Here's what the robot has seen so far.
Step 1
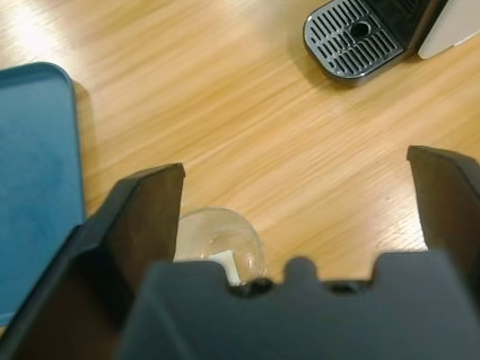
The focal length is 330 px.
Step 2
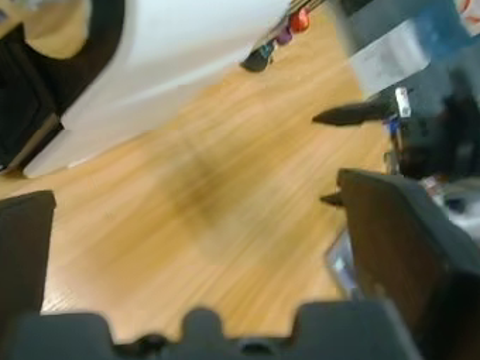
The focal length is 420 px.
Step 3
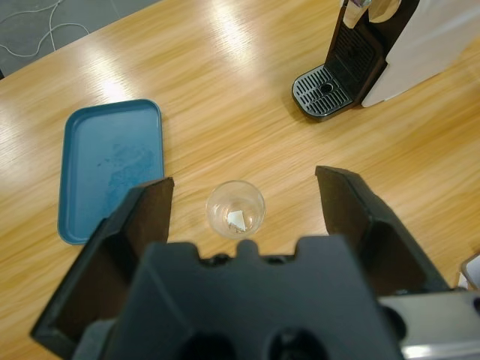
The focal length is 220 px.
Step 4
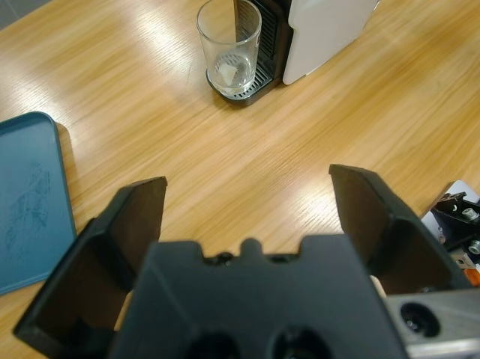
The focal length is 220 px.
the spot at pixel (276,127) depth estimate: 0.335m
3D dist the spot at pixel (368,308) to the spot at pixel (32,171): 0.415m
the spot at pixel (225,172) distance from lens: 0.314m
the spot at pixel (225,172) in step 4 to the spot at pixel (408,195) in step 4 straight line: 0.262m
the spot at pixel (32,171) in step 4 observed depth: 0.303m
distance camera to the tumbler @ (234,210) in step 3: 0.348m
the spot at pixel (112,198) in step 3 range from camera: 0.364m
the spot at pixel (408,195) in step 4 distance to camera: 0.313m
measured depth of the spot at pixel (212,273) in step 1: 0.057m
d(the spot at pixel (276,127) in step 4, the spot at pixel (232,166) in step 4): 0.091m
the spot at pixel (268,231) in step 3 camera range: 0.338m
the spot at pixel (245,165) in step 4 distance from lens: 0.319m
